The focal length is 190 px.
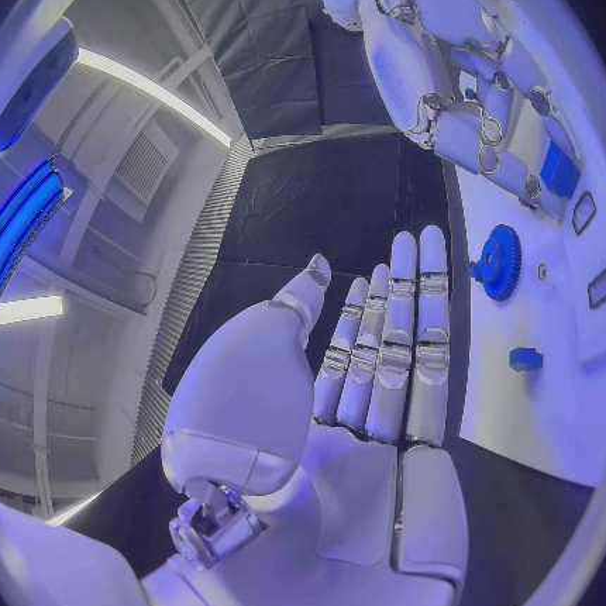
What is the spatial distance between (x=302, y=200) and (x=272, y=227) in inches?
8.14

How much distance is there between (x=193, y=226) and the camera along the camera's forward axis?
1.592 m

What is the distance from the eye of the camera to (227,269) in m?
1.105

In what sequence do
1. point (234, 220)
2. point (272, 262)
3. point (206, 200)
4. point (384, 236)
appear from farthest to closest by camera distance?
point (206, 200), point (234, 220), point (272, 262), point (384, 236)

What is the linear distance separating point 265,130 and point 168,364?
5.185 feet

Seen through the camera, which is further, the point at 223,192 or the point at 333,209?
the point at 223,192

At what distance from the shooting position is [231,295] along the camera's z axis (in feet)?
3.370

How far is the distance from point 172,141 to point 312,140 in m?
1.577

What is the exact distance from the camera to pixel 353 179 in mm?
920

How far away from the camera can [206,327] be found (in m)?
1.036

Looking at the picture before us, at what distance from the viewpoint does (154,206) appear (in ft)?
4.809

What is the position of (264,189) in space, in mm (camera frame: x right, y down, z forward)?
(-257, -616, 1188)

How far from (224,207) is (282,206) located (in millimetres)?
620

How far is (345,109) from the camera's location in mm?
1023

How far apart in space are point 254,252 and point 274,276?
0.211m

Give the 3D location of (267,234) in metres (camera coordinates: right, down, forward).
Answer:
(-0.204, -0.315, 1.052)

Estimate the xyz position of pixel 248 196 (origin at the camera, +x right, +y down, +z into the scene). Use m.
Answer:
(-0.378, -0.606, 1.239)

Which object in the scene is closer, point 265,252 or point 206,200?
point 265,252

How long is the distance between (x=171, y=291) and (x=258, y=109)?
4.398 feet

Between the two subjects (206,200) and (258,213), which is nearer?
(258,213)

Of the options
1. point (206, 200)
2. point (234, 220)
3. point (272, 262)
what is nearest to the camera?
point (272, 262)

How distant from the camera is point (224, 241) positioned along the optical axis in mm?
1205

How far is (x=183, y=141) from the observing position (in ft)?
5.288
